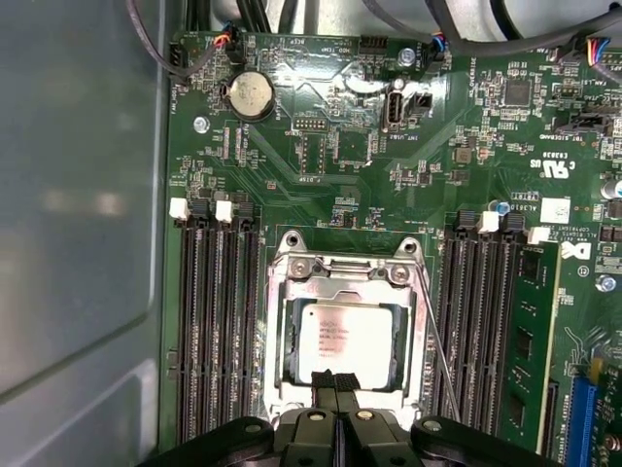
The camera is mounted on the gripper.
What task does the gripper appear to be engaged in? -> The gripper appears to be working on the processor socket of a computer motherboard.
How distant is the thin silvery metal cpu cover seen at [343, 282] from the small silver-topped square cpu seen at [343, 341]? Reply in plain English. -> Straight-line distance, the small silver-topped square cpu seen at [343, 341] to the thin silvery metal cpu cover seen at [343, 282]: 0.028 m.
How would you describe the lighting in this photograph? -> The scene is brightly lit, with glare reflecting off some of the shiny surfaces.
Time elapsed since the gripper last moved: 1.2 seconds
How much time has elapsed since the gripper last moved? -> 1.2 seconds
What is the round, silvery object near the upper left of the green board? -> It is a coin-cell battery.
